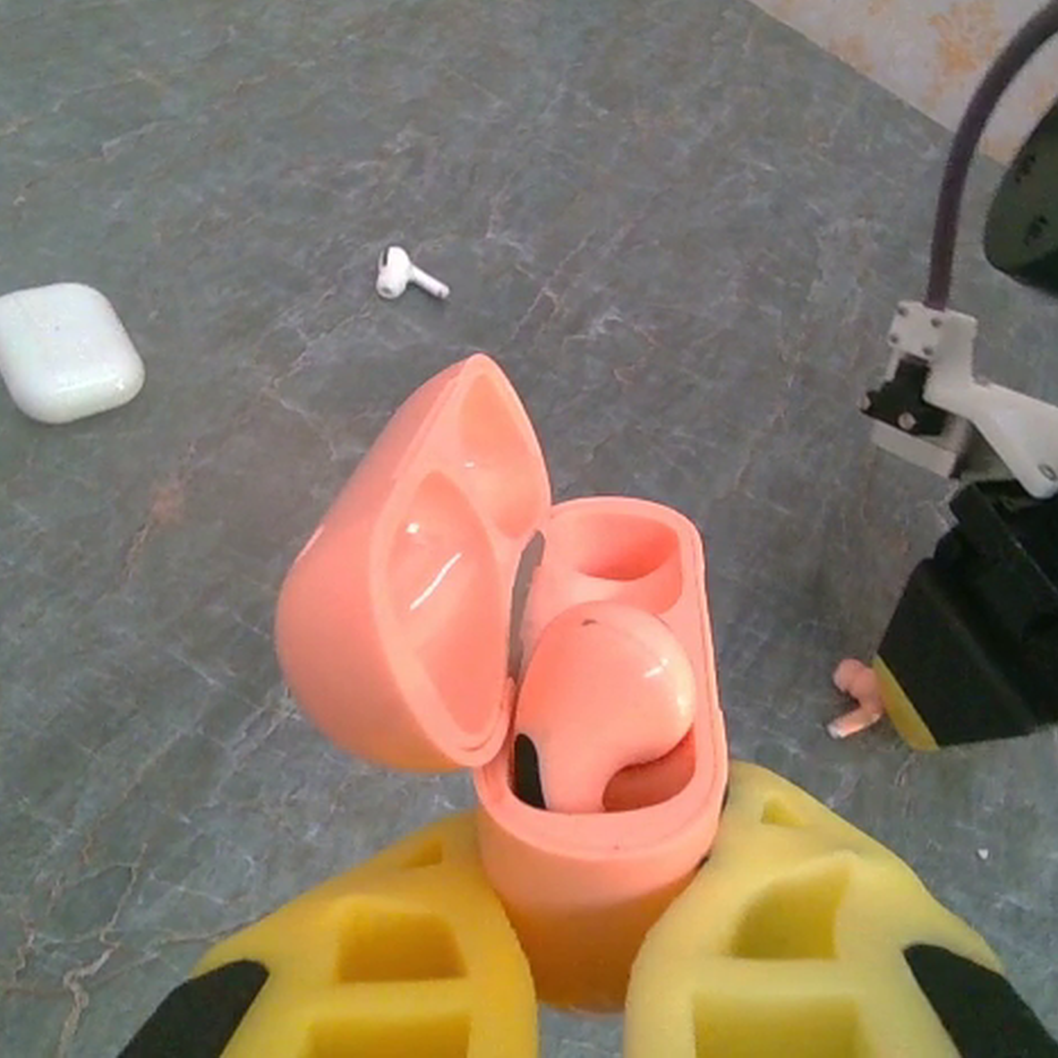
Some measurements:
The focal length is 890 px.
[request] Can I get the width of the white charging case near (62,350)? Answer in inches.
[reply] ~1.8 inches
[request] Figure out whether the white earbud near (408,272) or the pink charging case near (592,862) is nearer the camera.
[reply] the pink charging case
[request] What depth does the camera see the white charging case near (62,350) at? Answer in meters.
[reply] ~0.318 meters
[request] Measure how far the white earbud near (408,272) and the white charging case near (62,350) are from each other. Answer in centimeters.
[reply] ~14.3 centimeters
